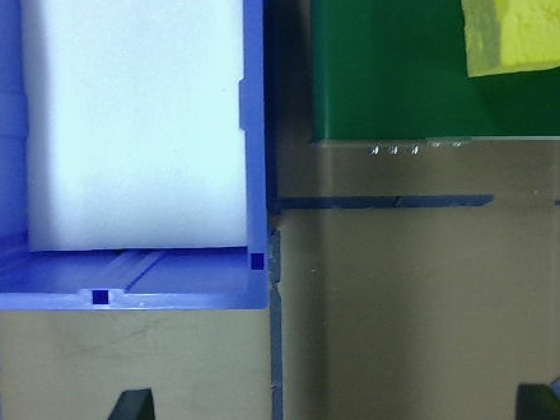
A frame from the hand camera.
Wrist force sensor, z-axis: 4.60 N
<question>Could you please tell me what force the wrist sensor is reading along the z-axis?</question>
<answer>It reads 4.60 N.</answer>
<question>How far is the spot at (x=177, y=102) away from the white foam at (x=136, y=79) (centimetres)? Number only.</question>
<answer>3.4</answer>
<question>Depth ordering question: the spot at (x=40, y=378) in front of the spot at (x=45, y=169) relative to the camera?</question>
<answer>no</answer>
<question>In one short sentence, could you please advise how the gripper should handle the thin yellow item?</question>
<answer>Pinch it gently by an edge and lift it slowly so that it doesn't crumple or tear.</answer>
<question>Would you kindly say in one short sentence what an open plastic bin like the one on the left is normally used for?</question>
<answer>It is normally used for storing, sorting or carrying items.</answer>
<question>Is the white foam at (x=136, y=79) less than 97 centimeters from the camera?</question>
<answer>yes</answer>
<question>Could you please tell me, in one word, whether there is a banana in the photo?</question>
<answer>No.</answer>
